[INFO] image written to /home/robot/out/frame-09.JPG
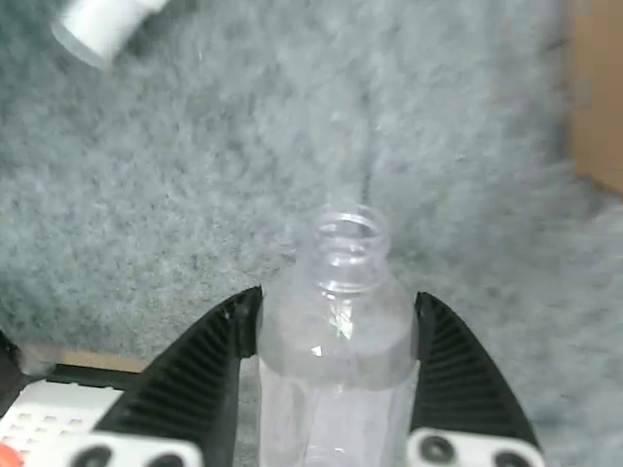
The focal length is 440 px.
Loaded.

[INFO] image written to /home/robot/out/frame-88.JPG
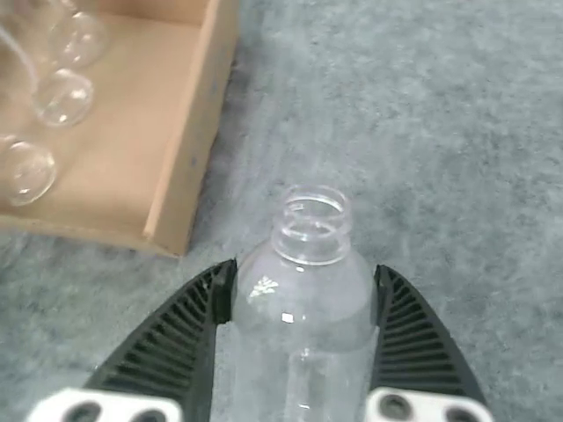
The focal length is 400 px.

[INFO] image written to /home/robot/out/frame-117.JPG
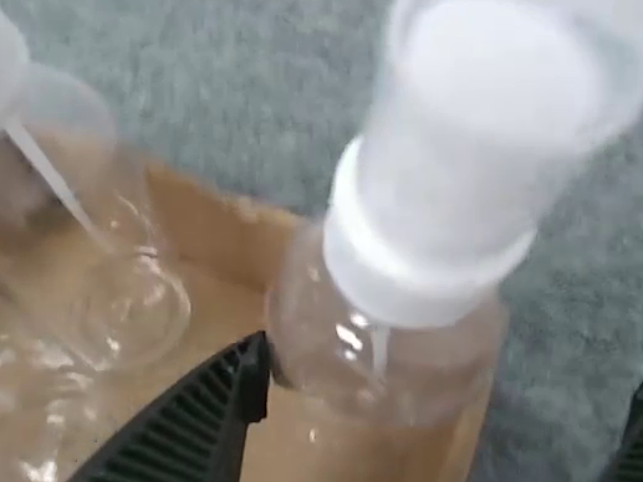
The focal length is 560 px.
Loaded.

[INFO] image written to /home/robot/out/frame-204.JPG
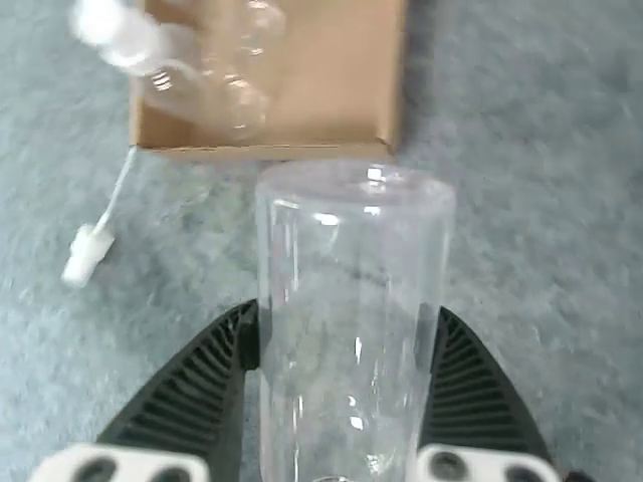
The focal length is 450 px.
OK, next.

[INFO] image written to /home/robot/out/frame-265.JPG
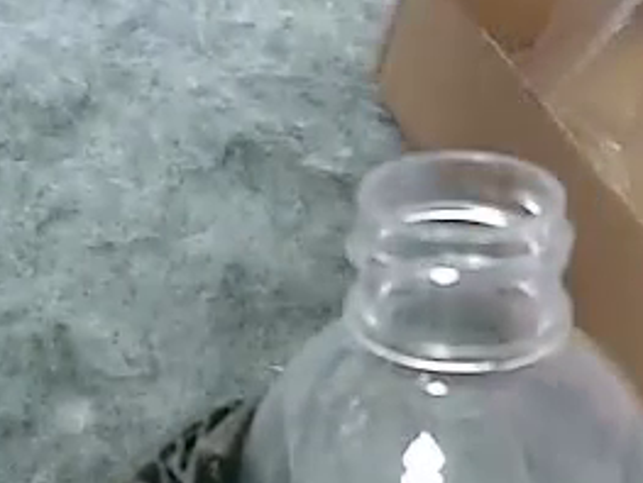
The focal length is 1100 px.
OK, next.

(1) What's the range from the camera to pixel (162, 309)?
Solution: 24.9 cm.
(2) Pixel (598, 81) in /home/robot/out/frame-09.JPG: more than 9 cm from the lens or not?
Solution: Yes.
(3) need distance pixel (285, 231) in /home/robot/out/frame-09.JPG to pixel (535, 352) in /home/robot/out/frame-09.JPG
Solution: 12.4 cm.
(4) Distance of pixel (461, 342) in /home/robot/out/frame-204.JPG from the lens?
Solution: 11.1 cm.
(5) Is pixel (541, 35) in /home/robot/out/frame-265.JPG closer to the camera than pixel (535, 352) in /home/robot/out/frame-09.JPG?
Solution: No.
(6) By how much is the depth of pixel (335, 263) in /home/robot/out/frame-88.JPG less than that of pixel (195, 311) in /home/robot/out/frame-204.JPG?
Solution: 19.1 cm.
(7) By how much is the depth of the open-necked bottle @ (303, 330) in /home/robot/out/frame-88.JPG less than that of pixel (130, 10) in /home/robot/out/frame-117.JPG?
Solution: 13.2 cm.
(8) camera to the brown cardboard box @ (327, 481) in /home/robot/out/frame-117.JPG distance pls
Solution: 16.4 cm.
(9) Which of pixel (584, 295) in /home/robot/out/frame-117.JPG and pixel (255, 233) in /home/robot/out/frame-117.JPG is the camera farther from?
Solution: Pixel (584, 295) in /home/robot/out/frame-117.JPG.
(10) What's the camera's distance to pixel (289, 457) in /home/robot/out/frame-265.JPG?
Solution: 11.3 cm.
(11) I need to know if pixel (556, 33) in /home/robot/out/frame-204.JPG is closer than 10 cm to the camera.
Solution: No.
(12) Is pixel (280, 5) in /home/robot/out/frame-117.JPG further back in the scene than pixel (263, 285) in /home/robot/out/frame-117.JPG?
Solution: Yes.
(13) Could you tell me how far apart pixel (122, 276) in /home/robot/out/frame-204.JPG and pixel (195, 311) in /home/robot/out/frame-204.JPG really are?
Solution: 6.4 cm.
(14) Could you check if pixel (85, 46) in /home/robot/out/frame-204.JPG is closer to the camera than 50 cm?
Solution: Yes.
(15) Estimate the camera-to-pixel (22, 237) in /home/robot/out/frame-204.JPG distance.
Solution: 35.5 cm.
